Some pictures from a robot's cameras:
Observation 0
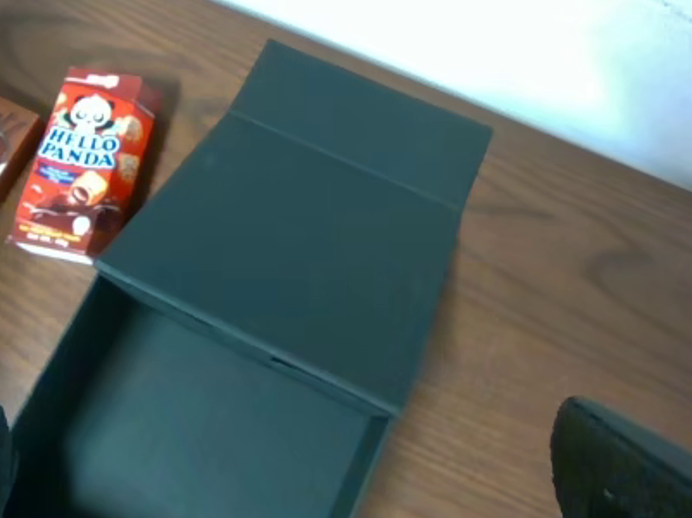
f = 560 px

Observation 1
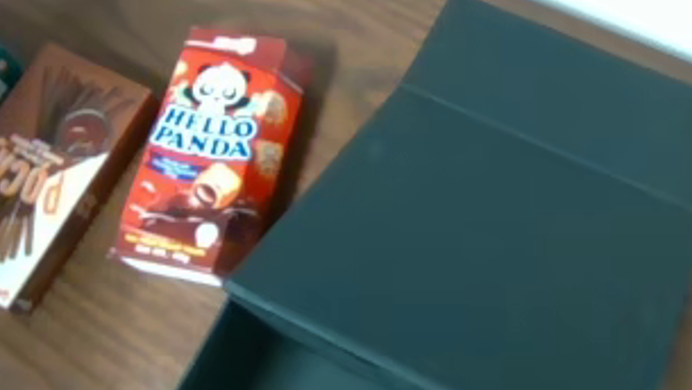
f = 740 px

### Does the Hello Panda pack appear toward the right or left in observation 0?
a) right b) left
b

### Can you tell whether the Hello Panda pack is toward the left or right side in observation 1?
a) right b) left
b

